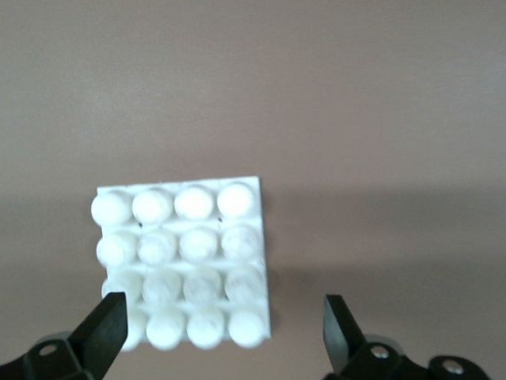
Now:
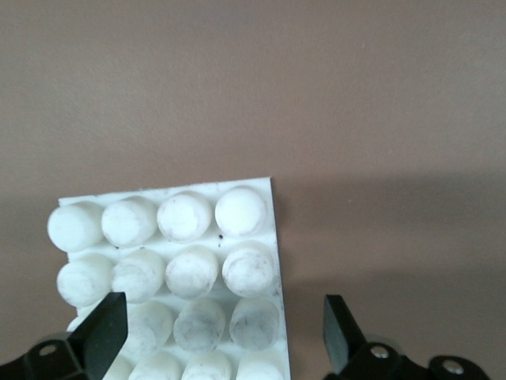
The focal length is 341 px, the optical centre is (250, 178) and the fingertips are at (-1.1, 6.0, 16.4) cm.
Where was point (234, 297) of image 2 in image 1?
[229, 263]
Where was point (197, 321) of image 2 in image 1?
[201, 280]
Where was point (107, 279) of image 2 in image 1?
[134, 248]
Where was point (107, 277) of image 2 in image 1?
[134, 247]
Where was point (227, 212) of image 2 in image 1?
[226, 200]
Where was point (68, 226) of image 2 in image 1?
[106, 207]
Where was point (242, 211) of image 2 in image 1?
[237, 200]
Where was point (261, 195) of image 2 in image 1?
[251, 189]
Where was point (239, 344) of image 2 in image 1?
[231, 298]
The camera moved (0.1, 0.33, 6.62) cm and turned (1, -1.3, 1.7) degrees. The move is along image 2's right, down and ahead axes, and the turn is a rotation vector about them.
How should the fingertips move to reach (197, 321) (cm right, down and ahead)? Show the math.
Same point in image 1: (201, 280)
Lens distortion: small
Without the rotation = (201, 280) rotated by (-1, 1.3, -1.7) degrees = (212, 288)
Parallax in y = 288 − 321 = -33 px
Pixels from centre = 288 − 178 = 110 px
Depth = (focal length × move down − pixels from centre × move ahead) ÷ parallax = (341 × 0.33 − 110 × 6.62) ÷ (-33) = (112.53 − 728.2) ÷ (-33) = -615.67 ÷ (-33) = 18.7 cm
Right of the camera = (x − centre x) × depth ÷ focal length = (197 − 250) × 18.7 ÷ 341 = -2.9 cm
Down from the camera = (y − centre y) × depth ÷ focal length = (321 − 178) × 18.7 ÷ 341 = 7.8 cm
From the fingertips = (right, down, depth) − fingertips = (-2.9, 7.8, 18.7) − (-1.1, 6.0, 16.4) = (-1.8, 1.8, 2.3) cm
Is that point where the fingertips would close? no
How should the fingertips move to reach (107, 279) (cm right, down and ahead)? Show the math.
Same point in image 1: (134, 248)
Lens distortion: small
Without the rotation = (134, 248) rotated by (-1, 1.3, -1.7) degrees = (144, 257)
Parallax in x = 144 − 107 = 37 px
Pixels from centre = 144 − 250 = -106 px
Depth = (focal length × move right − pixels from centre × move ahead) ÷ parallax = (341 × 0.1 − (-106) × 6.62) ÷ 37 = (34.1 − (-701.72)) ÷ 37 = 735.82 ÷ 37 = 19.9 cm
Right of the camera = (x − centre x) × depth ÷ focal length = (107 − 250) × 19.9 ÷ 341 = -8.3 cm
Down from the camera = (y − centre y) × depth ÷ focal length = (279 − 178) × 19.9 ÷ 341 = 5.9 cm
From the fingertips = (right, down, depth) − fingertips = (-8.3, 5.9, 19.9) − (-1.1, 6.0, 16.4) = (-7.2, -0.1, 3.5) cm
Is that point where the fingertips would close? no
